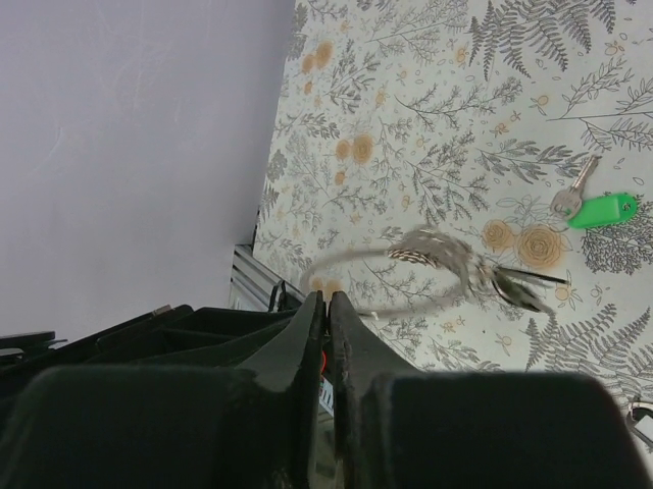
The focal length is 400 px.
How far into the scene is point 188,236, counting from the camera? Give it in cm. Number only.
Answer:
75.3
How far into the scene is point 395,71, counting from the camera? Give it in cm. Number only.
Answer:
47.6
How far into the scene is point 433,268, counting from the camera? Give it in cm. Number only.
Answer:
43.1
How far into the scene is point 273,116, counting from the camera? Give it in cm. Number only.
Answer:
76.8
